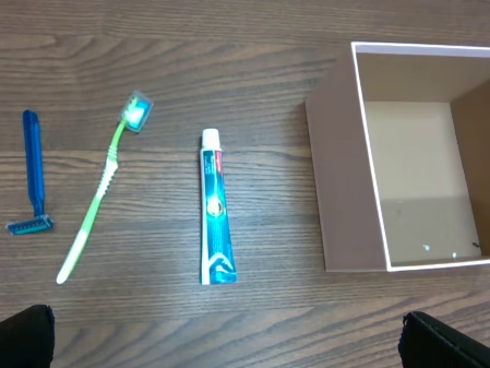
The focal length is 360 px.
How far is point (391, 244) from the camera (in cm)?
36.7
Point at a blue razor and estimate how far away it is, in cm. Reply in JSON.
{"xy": [30, 176], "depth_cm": 31.3}
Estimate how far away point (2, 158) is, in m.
0.32
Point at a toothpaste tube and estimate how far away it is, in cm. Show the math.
Position in the image: (215, 222)
Opposite edges: (216, 129), (218, 283)
Span in pixels = √((218 - 216)² + (283 - 129)²) = 154 px
Real span ≈ 14.3 cm
Depth = focal length · real span / span in pixels = 360 · 14.3 / 154 = 33.4 cm
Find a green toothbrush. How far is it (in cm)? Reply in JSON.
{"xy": [103, 186], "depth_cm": 32.2}
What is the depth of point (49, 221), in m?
0.31
